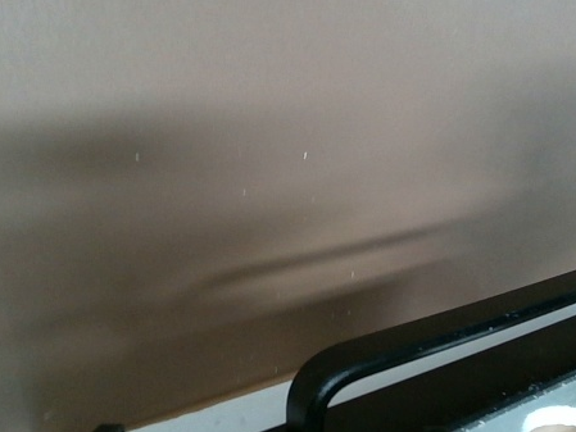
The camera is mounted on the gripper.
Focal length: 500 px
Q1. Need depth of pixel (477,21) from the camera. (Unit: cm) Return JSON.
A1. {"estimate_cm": 32.8}

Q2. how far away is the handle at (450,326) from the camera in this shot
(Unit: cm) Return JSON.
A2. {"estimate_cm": 18.5}

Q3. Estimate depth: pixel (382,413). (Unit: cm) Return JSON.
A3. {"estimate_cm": 17.3}

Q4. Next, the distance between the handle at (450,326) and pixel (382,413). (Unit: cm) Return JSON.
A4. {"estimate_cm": 4.2}

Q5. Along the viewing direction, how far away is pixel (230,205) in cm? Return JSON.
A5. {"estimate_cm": 28.5}

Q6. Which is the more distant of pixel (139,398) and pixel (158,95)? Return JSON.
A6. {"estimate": "pixel (139,398)"}

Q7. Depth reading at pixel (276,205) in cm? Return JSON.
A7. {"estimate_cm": 29.9}

